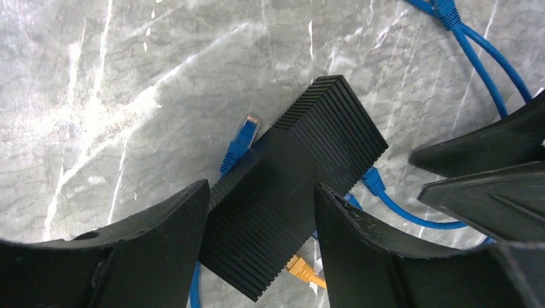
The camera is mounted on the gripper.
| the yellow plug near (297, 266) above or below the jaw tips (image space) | below |
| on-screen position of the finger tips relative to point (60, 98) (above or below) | below |
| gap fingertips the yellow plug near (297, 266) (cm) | 8 |
